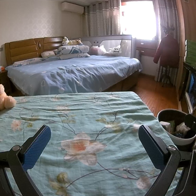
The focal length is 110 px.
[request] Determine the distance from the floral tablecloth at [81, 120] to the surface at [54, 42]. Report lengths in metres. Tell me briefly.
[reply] 2.848 m
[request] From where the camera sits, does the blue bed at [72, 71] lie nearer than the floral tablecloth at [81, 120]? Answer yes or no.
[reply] no
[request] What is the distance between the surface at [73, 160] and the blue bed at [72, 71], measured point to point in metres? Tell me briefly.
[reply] Around 0.633 m, point to point.
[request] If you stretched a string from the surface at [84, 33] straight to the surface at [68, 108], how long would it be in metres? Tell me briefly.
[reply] Looks like 3.520 m.
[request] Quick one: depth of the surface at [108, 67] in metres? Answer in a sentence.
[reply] The camera is 1.020 m from the surface at [108, 67].
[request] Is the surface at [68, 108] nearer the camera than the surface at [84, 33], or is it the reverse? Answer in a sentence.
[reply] That's the surface at [68, 108].
